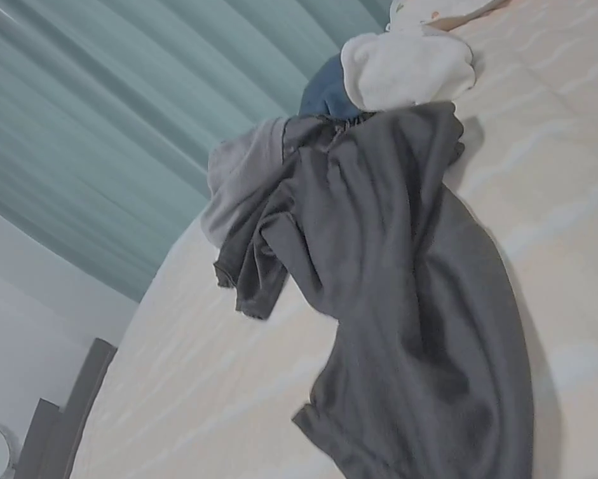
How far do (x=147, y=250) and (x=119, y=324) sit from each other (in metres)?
0.824

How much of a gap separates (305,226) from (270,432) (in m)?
0.187

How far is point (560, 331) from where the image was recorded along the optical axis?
0.335 ft

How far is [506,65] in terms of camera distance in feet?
1.010

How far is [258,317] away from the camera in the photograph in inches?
13.62

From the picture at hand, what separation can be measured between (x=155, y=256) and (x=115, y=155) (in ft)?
2.781

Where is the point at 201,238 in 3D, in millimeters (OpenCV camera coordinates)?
(-321, -11, 1127)

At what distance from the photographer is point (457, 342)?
132 mm

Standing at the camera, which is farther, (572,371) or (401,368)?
(401,368)

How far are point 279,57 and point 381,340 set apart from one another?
66.06 inches

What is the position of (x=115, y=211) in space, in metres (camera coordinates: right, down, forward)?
(-1.308, -0.248, 2.355)

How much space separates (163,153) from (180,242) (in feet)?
2.052

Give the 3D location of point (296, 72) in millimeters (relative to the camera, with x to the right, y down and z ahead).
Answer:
(-41, -798, 1589)

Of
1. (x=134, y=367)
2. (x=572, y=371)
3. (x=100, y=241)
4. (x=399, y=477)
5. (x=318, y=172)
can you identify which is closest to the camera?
(x=572, y=371)

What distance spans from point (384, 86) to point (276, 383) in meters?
0.345

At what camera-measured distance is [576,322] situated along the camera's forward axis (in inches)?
3.87

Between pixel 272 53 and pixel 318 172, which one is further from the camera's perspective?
pixel 272 53

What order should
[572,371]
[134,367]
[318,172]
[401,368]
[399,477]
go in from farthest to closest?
1. [134,367]
2. [318,172]
3. [401,368]
4. [399,477]
5. [572,371]

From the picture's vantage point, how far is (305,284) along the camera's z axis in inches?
11.49

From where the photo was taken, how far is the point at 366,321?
6.85 inches

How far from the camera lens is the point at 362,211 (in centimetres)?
27.6

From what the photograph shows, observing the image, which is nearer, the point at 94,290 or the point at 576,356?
the point at 576,356

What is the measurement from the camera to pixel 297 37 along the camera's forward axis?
4.873 feet
